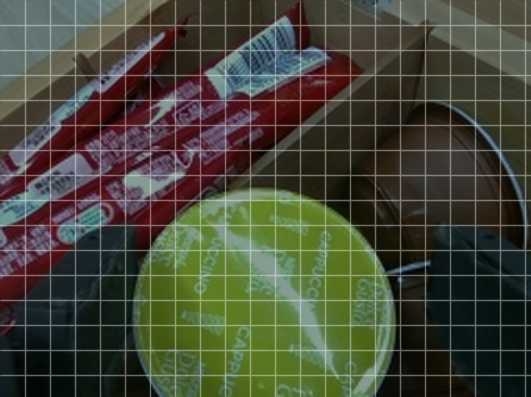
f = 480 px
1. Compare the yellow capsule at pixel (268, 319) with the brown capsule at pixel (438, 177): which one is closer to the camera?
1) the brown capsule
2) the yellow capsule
2
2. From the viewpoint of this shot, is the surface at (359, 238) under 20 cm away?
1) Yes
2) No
1
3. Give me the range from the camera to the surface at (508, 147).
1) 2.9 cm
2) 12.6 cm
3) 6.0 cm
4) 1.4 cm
2
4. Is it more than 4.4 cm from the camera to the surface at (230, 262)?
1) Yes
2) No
1
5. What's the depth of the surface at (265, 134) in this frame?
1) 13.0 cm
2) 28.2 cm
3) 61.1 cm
1
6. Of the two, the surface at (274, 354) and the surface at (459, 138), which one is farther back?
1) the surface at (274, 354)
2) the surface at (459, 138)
2
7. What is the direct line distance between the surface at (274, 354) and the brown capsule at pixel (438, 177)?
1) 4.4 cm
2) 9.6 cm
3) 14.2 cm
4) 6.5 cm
4
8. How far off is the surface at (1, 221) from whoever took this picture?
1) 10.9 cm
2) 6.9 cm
1
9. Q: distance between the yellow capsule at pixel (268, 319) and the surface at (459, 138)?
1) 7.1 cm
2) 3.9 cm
1
